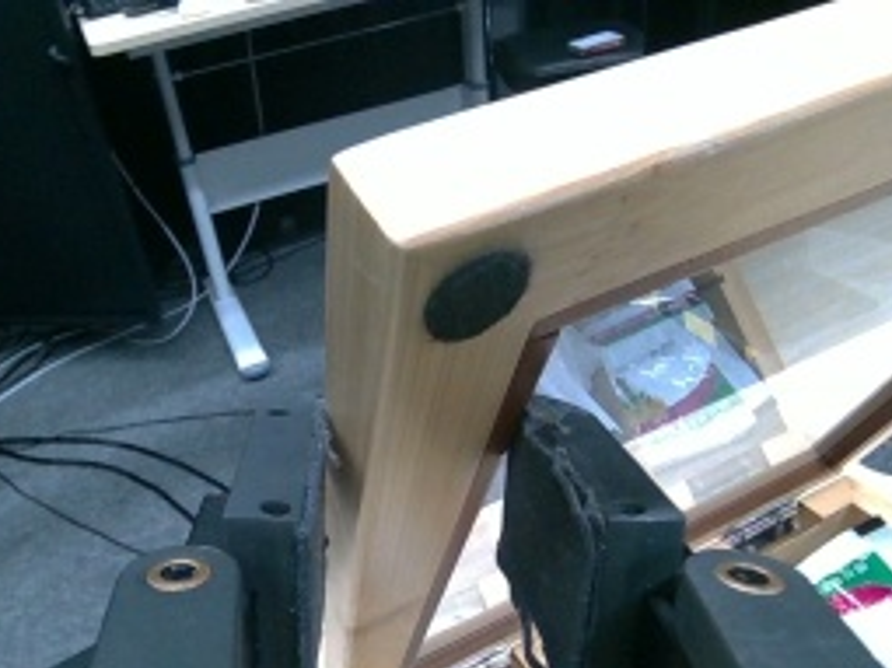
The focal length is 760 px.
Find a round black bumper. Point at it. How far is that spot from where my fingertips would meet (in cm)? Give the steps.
Where the fingertips would meet: pixel (418, 470), depth ≈ 11.4 cm
Round black bumper: pixel (477, 288), depth ≈ 7.7 cm
Forward = object depth - fingertip depth = 7.7 - 11.4 = -3.7 cm
Right of the fingertips ≈ 0.3 cm
Down from the fingertips ≈ -2.1 cm
Straight-line distance = √(forward² + right² + down²) = √((-3.7)² + 0.3² + (-2.1)²) = 4.3 cm
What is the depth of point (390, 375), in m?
0.083
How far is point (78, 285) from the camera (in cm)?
179.4
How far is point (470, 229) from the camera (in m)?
0.071
